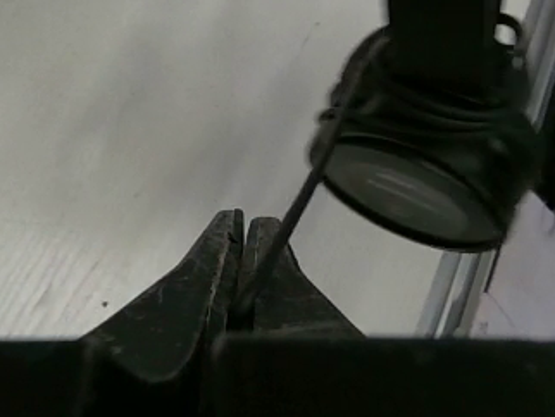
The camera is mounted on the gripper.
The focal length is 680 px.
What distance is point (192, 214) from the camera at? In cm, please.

Around 33.8 cm

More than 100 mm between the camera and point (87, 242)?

Yes

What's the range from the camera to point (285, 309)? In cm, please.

Around 9.2 cm

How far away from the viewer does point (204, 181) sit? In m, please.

Around 0.343 m

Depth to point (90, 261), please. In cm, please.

Around 30.7 cm

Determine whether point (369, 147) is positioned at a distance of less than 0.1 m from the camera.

No

